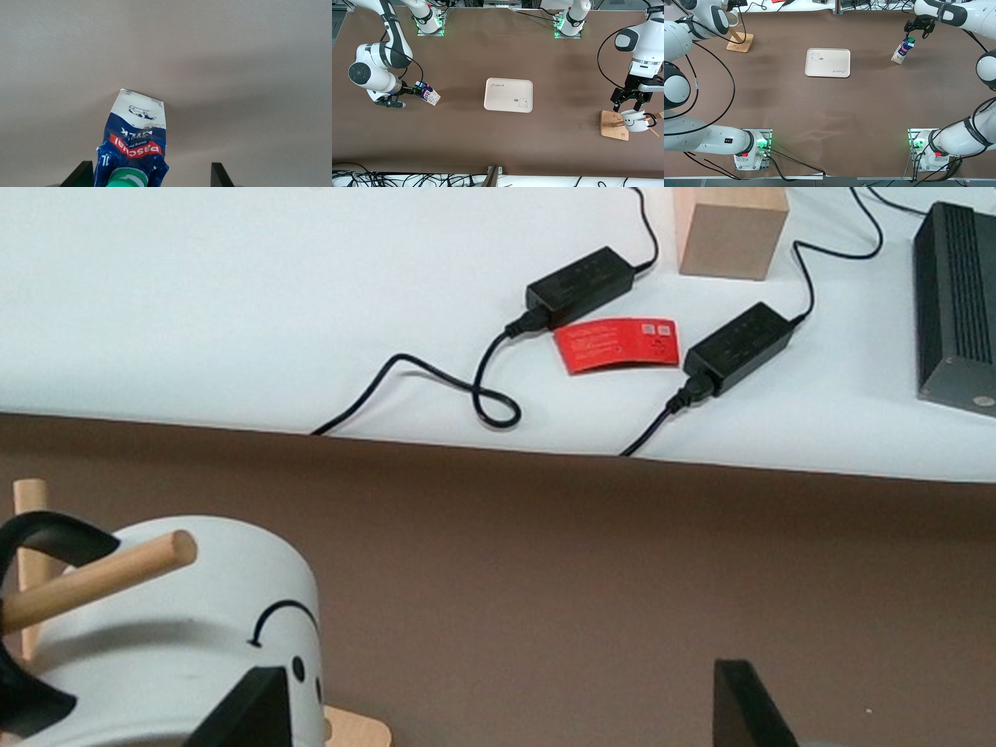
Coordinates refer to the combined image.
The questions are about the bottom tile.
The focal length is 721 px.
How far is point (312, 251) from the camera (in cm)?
76.3
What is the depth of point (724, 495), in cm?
59.1
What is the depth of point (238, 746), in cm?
12.5
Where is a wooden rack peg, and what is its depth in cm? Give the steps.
Pixel: (98, 590)
Edge pixels: (2, 618), (193, 542)
Apparent size = √((193 - 2)² + (618 - 542)²) = 206 px
Physical size ≈ 5.4 cm
Distance = focal length · physical size / apparent size = 721 · 5.4 / 206 = 18.9 cm
